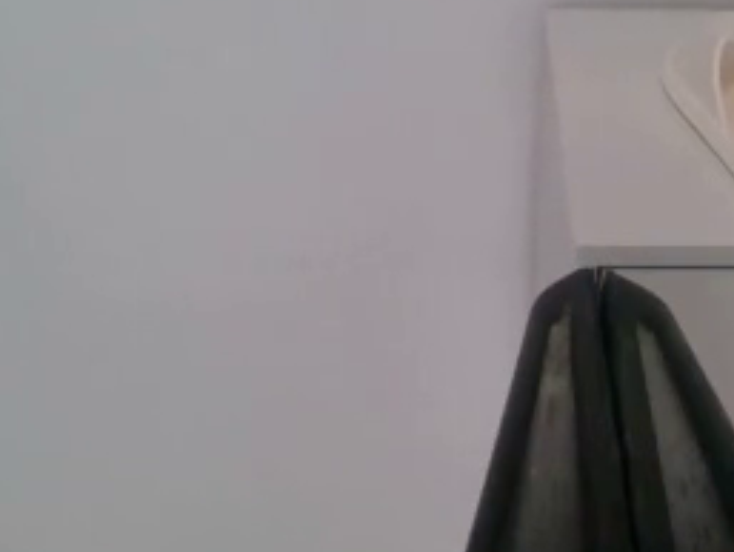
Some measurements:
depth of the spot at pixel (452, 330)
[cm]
Estimated at 67.1 centimetres.

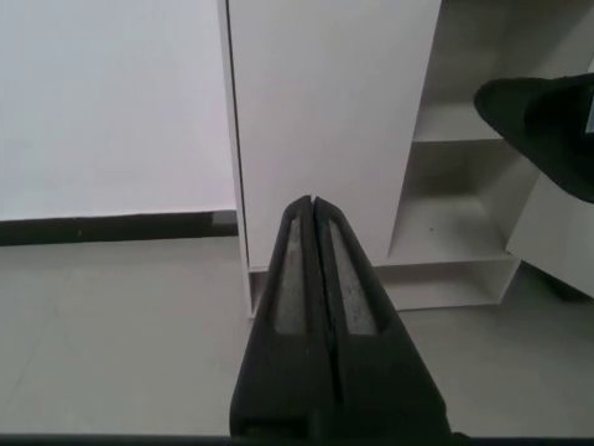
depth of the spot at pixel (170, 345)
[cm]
Estimated at 67.2 centimetres.

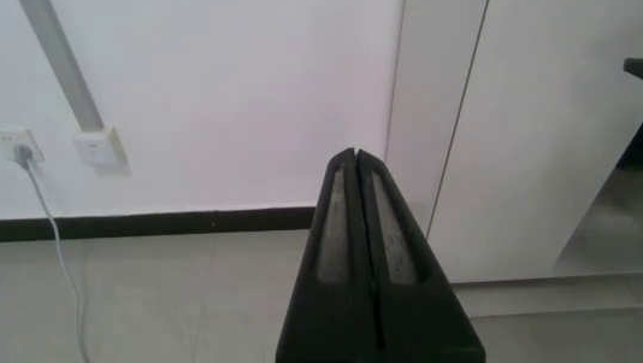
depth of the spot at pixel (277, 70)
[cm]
Estimated at 63.0 centimetres.

